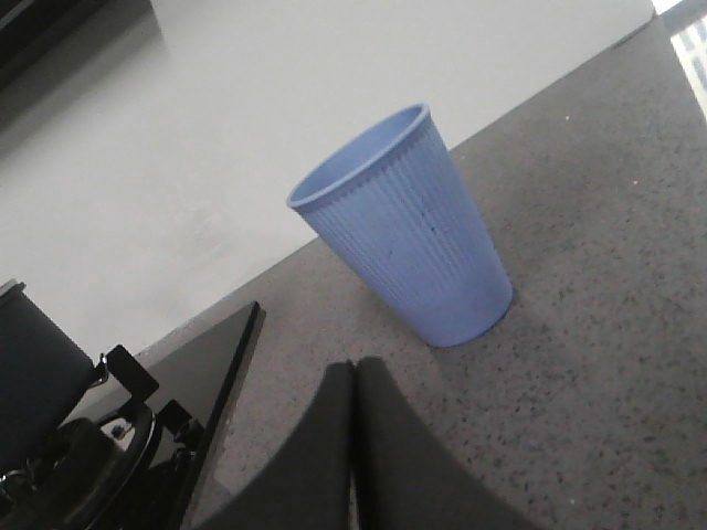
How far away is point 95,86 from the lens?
0.55 meters

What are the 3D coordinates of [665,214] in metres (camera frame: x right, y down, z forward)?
(0.150, -0.018, 0.262)

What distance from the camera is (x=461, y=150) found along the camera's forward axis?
21.55 inches

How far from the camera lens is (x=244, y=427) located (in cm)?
34.2

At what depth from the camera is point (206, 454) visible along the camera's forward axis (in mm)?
339

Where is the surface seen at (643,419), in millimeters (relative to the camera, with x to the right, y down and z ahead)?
(95, 54, 178)

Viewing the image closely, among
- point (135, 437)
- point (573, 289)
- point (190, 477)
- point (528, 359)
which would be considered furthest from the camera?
point (135, 437)

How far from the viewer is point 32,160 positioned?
573 mm

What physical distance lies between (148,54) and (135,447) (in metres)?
0.37

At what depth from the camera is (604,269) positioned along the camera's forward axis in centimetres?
25.3

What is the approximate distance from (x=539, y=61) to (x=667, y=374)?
0.43 m

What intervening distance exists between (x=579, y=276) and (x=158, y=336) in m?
0.52

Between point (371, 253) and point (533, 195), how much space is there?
0.557ft

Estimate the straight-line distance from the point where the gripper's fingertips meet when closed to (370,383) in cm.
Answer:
2.0

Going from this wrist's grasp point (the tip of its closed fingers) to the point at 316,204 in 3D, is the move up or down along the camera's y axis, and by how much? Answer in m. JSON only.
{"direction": "up", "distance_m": 0.053}

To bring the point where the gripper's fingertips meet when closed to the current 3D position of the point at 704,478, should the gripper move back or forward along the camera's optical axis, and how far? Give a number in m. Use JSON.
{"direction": "forward", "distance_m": 0.035}

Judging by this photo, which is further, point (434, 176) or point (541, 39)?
point (541, 39)

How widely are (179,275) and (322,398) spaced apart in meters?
0.56

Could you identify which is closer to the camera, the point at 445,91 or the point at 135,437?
the point at 135,437

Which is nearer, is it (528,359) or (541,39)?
(528,359)

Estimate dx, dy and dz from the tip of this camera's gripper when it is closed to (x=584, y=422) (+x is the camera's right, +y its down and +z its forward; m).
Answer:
(0.079, 0.027, 0.074)

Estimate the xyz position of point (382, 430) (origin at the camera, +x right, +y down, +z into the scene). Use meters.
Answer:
(0.005, 0.027, 0.083)

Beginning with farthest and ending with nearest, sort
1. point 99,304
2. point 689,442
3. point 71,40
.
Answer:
1. point 99,304
2. point 71,40
3. point 689,442

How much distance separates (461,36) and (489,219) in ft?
0.79

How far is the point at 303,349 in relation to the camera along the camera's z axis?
1.266 ft

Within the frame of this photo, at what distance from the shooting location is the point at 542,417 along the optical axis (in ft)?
0.67

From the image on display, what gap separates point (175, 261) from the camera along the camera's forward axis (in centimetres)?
61.4
